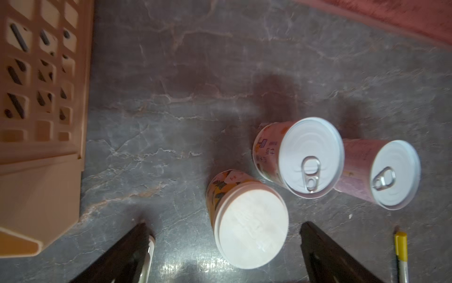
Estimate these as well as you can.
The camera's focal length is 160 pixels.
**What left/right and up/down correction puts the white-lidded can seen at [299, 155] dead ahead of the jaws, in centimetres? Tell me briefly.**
The offset is 7.3 cm right and 0.6 cm up.

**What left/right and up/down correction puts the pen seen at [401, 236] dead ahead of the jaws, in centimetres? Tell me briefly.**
The offset is 28.9 cm right and 15.9 cm down.

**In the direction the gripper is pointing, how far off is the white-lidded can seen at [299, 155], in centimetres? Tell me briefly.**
About 6.9 cm.

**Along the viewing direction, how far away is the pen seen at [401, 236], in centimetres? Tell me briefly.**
25.8 cm, roughly.

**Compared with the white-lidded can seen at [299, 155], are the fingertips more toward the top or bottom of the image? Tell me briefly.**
The fingertips are closer to the bottom edge than the white-lidded can seen at [299, 155].

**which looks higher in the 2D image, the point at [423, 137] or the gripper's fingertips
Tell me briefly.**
In the 2D image, the point at [423, 137] appears higher than the gripper's fingertips.

